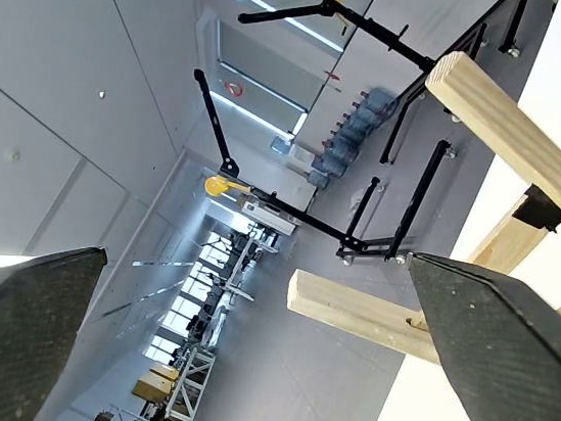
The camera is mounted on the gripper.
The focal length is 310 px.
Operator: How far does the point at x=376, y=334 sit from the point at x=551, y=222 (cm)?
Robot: 13.1 centimetres
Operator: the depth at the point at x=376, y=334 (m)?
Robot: That's 0.236 metres.
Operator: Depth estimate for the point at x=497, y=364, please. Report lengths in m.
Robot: It's 0.062 metres away.
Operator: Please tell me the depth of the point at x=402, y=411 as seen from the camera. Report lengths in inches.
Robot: Around 15.2 inches.
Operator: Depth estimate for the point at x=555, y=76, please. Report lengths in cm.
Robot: It's about 46.5 centimetres away.
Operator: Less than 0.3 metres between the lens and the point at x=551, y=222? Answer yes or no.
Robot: Yes.
